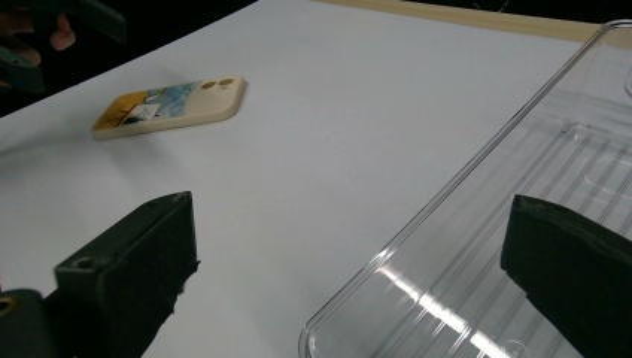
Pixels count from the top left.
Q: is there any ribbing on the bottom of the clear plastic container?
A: Yes, its bottom has parallel ridges.
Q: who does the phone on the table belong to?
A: Can't tell who owns it from the photo.
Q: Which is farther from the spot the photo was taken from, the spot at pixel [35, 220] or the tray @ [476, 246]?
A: spot at pixel [35, 220]
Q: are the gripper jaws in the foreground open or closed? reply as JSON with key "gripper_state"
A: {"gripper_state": "open"}
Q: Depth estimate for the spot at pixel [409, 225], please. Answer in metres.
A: 0.202
